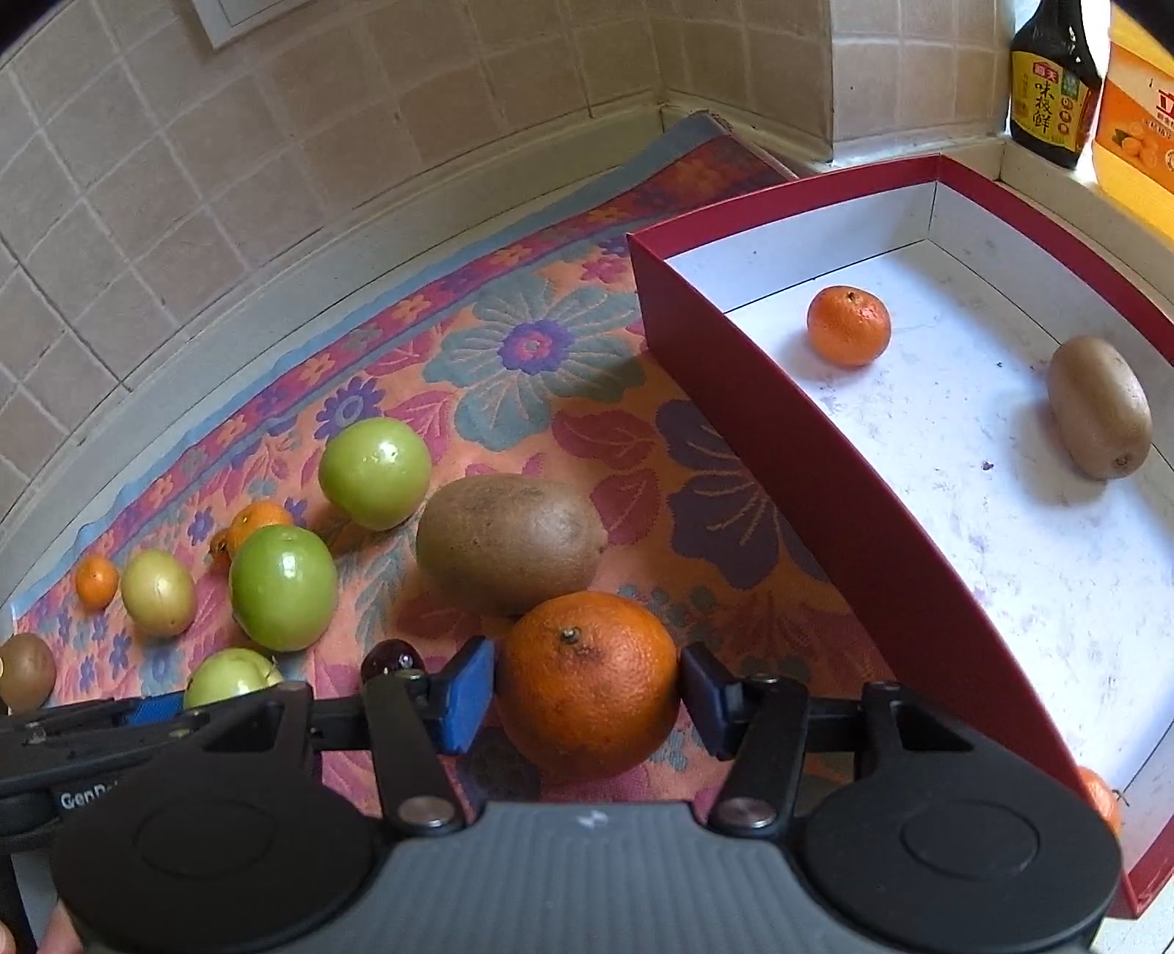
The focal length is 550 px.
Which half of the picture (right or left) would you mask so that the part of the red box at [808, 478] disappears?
Right.
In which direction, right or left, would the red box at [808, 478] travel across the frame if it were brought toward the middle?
Left.
